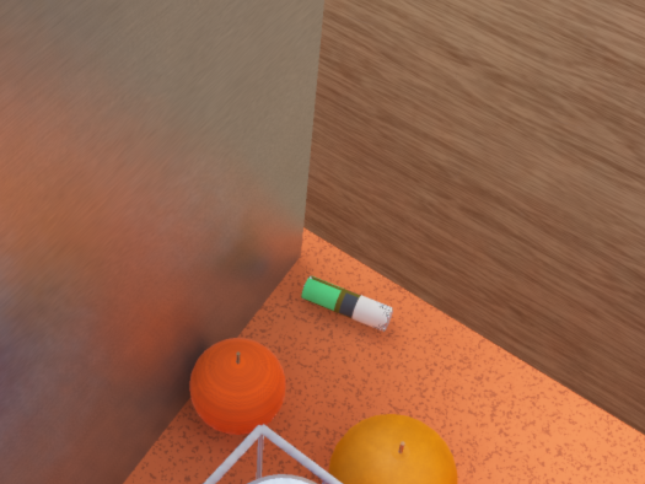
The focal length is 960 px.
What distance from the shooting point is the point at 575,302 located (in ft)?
3.804

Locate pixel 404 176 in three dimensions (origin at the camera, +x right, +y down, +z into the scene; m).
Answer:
(0.102, -0.082, 1.203)

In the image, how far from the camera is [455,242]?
1224 mm

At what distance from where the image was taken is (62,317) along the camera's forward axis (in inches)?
17.26

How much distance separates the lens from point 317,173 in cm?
130.8

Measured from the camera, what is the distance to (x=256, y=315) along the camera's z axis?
0.697m

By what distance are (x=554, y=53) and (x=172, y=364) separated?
21.61 inches

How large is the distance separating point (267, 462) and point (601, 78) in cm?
53.2

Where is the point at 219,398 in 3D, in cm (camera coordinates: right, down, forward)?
(-6.4, 9.7, 59.7)

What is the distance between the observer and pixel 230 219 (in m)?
0.571

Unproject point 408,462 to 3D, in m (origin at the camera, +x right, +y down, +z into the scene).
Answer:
(0.049, 0.126, 0.554)

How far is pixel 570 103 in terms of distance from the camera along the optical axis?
3.219ft

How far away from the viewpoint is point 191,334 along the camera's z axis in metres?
0.598

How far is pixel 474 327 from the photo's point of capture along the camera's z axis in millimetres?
1309
